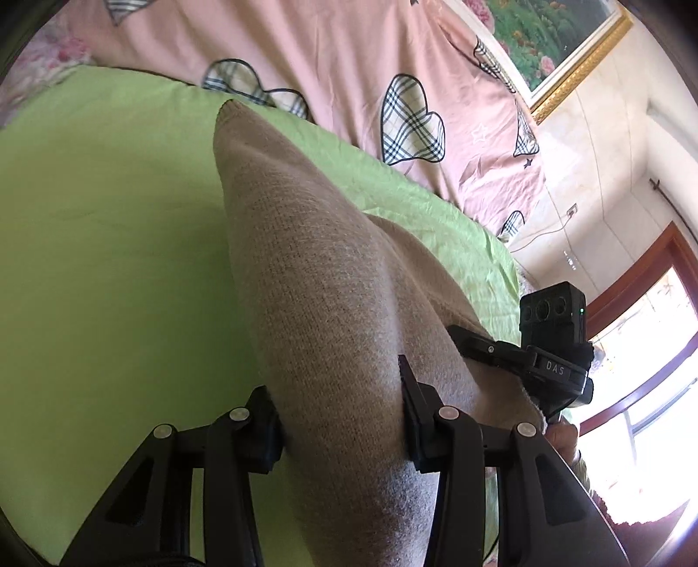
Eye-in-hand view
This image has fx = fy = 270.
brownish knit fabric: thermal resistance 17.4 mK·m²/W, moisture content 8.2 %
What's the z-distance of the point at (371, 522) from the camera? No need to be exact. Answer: 6 centimetres.
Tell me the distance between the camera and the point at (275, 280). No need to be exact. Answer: 9 centimetres.
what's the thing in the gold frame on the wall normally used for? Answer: decorating a room
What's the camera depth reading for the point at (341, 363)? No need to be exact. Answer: 8 centimetres.
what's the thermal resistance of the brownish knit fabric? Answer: 17.4 mK·m²/W
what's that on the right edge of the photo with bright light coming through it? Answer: a window with a reddish-brown frame
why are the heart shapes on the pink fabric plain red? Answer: they aren't, they're plaid
